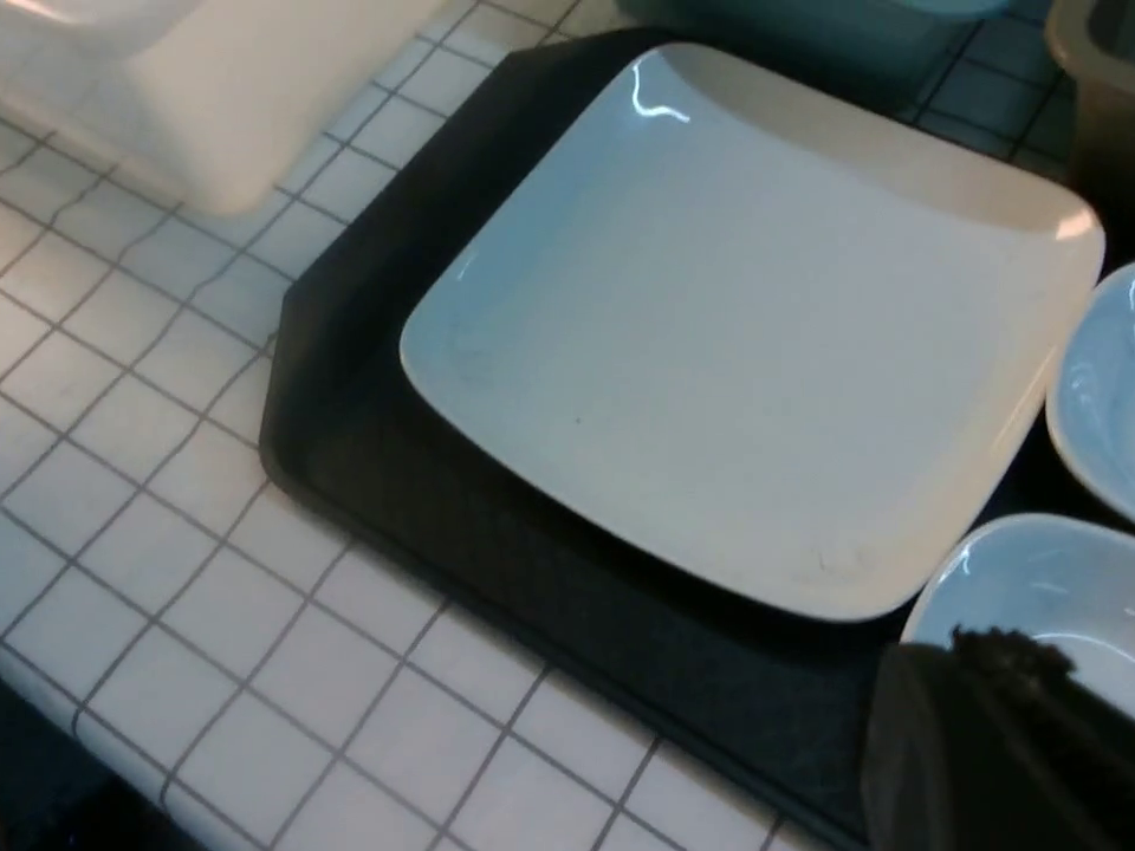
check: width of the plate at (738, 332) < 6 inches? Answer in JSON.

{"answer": false}

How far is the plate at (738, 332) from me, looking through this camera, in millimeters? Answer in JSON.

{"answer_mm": 477}

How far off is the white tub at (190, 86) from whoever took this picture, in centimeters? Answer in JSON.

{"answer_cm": 45.2}

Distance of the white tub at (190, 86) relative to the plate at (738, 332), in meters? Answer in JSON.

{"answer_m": 0.256}

